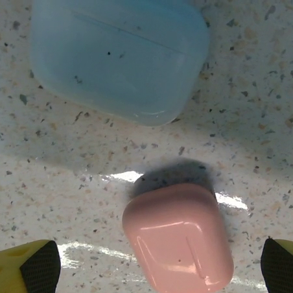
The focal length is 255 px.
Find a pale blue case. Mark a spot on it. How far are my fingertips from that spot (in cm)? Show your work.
Where the fingertips would meet: at (160, 252), depth ≈ 9.3 cm
Pale blue case: at (120, 58), depth ≈ 8.1 cm
Forward = object depth - fingertip depth = 8.1 - 9.3 = -1.2 cm
Right of the fingertips ≈ -1.3 cm
Down from the fingertips ≈ -6.7 cm
Straight-line distance = √(forward² + right² + down²) = √((-1.2)² + (-1.3)² + (-6.7)²) = 6.9 cm
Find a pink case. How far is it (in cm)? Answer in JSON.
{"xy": [176, 238], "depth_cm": 11.2}
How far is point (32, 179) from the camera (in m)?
0.126
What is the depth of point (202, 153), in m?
0.114
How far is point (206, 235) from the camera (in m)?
0.110
